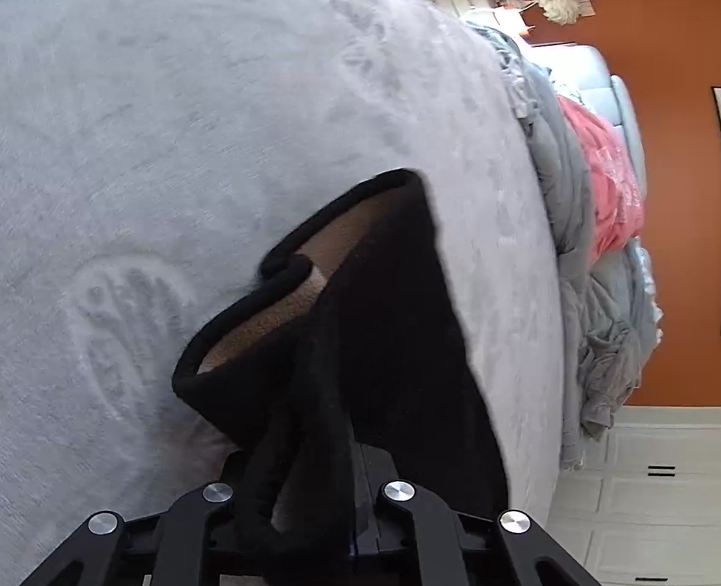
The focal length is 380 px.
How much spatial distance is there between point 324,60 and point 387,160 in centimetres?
7.5

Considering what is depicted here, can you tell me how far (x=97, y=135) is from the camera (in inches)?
3.61

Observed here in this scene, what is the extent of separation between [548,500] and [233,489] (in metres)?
1.646

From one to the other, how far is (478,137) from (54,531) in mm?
501

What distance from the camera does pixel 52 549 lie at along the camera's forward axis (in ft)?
0.213

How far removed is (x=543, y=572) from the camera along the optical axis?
2.17 inches

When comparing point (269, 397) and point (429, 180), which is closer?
point (269, 397)

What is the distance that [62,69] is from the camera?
3.09 inches

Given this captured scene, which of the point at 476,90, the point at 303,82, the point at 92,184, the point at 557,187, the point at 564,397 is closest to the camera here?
the point at 92,184

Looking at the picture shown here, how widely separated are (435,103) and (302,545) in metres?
0.350

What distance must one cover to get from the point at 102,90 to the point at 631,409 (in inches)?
119.83

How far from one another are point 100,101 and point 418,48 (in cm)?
30.9

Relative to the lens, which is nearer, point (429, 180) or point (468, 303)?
point (429, 180)

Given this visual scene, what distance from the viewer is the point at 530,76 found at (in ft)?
2.698

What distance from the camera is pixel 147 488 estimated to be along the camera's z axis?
0.098 metres

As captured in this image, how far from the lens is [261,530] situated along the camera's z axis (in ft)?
0.214

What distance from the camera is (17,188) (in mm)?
71

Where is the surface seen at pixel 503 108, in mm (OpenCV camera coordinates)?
(272, -343, 607)

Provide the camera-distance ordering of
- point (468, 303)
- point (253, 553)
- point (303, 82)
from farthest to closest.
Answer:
point (468, 303), point (303, 82), point (253, 553)

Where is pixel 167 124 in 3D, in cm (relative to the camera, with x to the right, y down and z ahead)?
(-6.6, -6.2, 11.3)

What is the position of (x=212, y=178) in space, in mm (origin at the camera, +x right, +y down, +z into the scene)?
(-54, -44, 128)

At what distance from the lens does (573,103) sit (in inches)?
41.64

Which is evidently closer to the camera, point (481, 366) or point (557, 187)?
point (481, 366)
